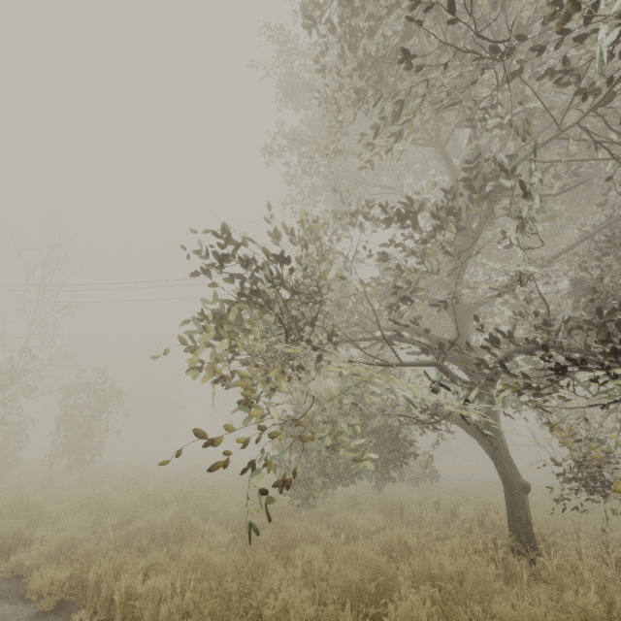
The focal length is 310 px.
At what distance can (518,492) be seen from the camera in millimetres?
5879

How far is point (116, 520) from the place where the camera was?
657 centimetres

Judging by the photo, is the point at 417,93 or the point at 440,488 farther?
the point at 440,488

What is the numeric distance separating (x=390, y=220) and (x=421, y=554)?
5924mm

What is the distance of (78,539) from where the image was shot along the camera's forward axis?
217 inches

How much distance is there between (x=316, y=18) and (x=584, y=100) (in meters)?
4.58

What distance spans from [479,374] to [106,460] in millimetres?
30190

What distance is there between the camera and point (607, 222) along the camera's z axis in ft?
20.3

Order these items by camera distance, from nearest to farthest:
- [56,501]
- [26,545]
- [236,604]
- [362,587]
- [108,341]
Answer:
[236,604]
[362,587]
[26,545]
[56,501]
[108,341]

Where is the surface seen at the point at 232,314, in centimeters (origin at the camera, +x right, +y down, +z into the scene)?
(-93, 5, 368)

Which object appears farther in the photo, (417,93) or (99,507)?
(99,507)

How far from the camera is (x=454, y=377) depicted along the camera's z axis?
563cm

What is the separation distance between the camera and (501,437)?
641 centimetres

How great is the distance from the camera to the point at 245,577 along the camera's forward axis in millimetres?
3607

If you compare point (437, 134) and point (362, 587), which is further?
point (437, 134)

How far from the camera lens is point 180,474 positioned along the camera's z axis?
15375 mm

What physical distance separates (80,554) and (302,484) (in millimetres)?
5435

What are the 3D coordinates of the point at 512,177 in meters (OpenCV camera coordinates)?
(2.90, -1.92, 4.46)

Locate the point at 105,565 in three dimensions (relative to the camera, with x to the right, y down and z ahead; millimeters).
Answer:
(-2938, 3647, 4445)

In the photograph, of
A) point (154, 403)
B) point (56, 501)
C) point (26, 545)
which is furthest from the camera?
point (154, 403)

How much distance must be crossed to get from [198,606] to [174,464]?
23.5 m
